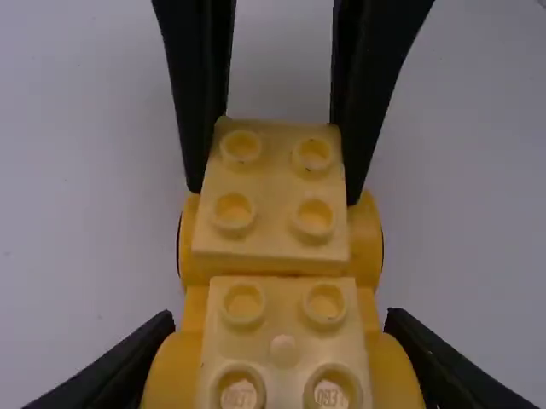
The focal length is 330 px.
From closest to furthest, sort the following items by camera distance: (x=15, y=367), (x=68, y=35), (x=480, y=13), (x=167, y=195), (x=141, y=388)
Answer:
(x=141, y=388) → (x=15, y=367) → (x=167, y=195) → (x=68, y=35) → (x=480, y=13)

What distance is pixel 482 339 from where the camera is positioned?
0.353ft

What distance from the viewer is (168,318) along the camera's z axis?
8.3cm

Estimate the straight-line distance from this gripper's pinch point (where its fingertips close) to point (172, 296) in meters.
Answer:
0.040

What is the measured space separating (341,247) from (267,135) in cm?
3.6

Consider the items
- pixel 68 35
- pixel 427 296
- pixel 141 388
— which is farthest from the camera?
pixel 68 35

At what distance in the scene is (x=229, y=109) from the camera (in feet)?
0.571

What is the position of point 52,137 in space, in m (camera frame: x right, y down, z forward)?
(-0.105, -0.032, 0.152)

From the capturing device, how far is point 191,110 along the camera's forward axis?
0.075m

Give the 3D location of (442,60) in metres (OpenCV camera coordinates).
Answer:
(0.108, -0.098, 0.221)

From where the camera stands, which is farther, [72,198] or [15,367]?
[72,198]

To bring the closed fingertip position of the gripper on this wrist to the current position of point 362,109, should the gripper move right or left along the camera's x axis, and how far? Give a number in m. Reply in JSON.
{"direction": "right", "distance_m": 0.018}

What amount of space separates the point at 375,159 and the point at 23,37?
0.739 ft

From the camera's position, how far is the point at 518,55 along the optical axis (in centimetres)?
23.4

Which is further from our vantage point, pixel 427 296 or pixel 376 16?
pixel 427 296

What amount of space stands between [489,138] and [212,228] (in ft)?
0.541

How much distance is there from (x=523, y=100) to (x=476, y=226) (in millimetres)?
115

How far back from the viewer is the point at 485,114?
18.7cm

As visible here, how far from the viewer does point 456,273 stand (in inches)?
4.80

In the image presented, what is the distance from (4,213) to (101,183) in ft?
0.114

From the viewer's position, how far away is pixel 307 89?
18.9 cm

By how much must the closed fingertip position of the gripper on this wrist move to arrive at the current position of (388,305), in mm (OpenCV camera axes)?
(36, -1, 18)

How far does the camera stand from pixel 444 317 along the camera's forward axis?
4.39 inches

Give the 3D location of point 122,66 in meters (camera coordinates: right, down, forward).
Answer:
(-0.092, -0.083, 0.192)

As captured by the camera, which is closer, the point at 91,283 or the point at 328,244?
the point at 328,244

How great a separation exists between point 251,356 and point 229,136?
0.167ft

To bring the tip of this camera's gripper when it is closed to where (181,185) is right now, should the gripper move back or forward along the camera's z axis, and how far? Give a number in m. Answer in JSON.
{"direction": "forward", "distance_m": 0.046}
